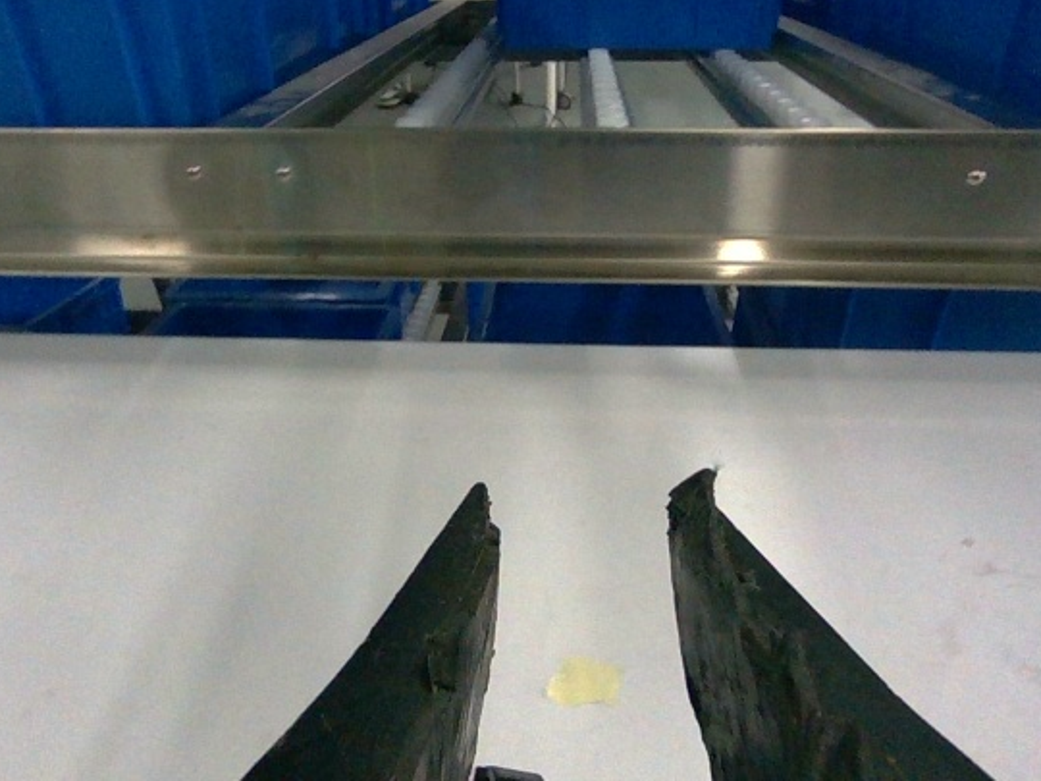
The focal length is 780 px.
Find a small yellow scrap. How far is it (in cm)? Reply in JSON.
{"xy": [583, 683], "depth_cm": 36.4}
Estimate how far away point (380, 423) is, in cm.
51.3
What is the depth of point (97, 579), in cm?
41.9
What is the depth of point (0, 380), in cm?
55.7
